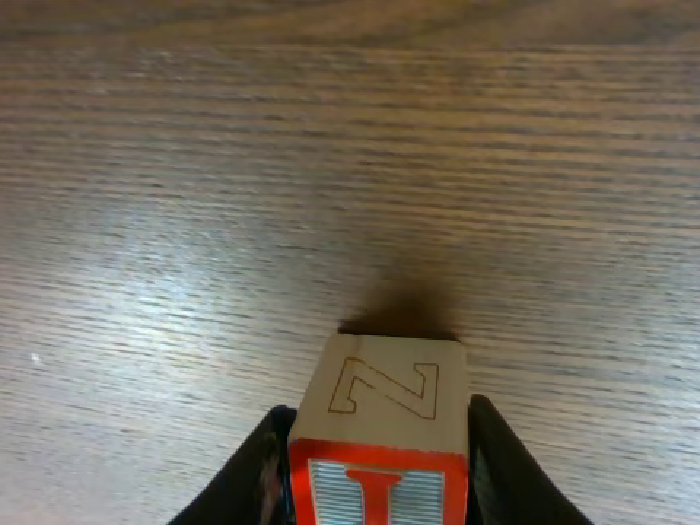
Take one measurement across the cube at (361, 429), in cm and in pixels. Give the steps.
Real size ≈ 2.9 cm
Edges: (292, 429), (467, 429)
Apparent size = 467 - 292 = 175 px
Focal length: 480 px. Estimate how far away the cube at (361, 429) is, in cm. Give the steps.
Depth = focal length × real size / apparent size = 480 × 2.9 / 175 = 8.0 cm
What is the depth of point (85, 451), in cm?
14.7
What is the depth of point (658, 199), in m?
0.080
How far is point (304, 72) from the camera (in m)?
0.085
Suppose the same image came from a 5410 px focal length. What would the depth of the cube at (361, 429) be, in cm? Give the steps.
Depth = focal length × real size / apparent size = 5410 × 2.9 / 175 = 89.7 cm
